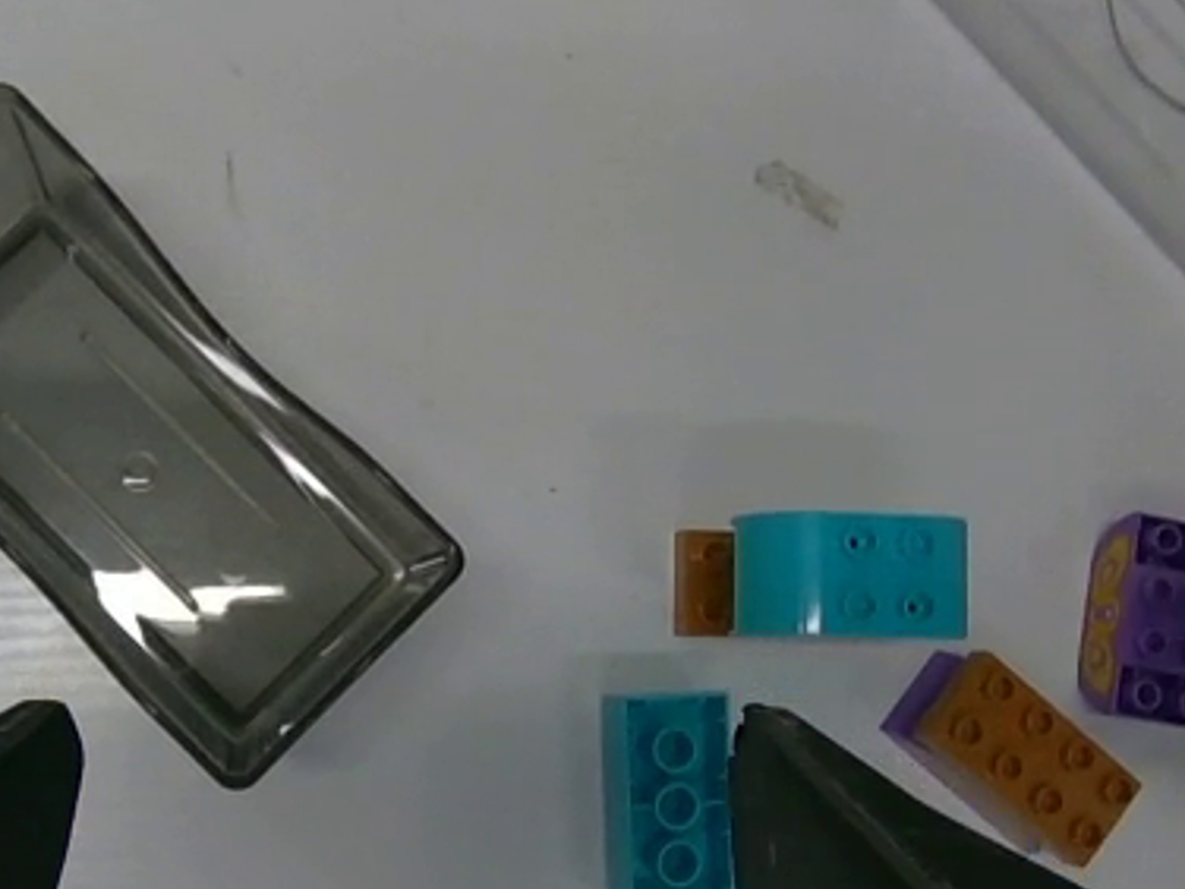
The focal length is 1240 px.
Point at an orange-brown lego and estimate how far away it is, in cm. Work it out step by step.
Pixel: (1047, 783)
Endpoints: (944, 695), (1107, 835)
Span in the image = √((1107 - 944)² + (835 - 695)²) = 215 px
Real span ≈ 6.3 cm
Depth = focal length × real span / span in the image = 1240 × 6.3 / 215 = 36.3 cm
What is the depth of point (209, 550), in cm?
35.3
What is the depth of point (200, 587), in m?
0.352
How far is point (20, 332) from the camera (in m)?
0.347
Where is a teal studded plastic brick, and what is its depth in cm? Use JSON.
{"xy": [669, 736], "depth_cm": 35.0}
